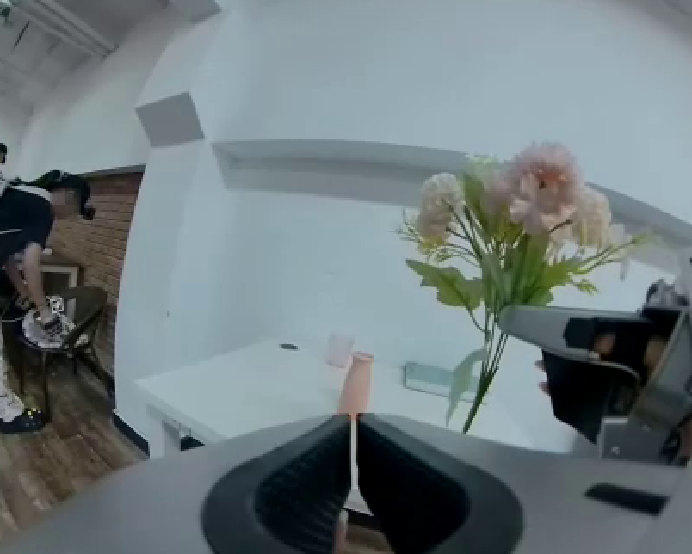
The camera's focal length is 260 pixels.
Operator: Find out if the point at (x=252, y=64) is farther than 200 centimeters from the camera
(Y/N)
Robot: N.
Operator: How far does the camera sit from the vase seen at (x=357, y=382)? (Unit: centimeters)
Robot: 49.2
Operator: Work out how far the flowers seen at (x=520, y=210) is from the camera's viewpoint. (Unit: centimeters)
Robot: 17.3
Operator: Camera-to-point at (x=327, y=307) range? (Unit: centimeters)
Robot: 95.9
